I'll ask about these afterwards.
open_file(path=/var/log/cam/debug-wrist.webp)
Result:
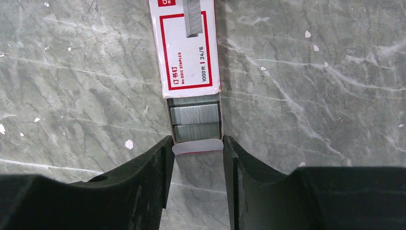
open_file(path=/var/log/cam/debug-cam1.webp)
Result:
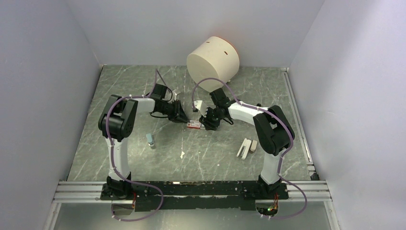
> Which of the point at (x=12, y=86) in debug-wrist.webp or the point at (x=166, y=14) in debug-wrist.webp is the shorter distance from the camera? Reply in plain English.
The point at (x=166, y=14) in debug-wrist.webp sits closer.
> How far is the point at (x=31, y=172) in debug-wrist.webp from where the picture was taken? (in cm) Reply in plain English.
Looks like 16.0 centimetres.
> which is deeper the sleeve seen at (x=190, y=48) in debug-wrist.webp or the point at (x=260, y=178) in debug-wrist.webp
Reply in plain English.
The sleeve seen at (x=190, y=48) in debug-wrist.webp lies farther out.
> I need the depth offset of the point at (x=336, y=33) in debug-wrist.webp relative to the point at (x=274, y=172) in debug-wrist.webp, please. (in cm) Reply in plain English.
5.4 centimetres behind.
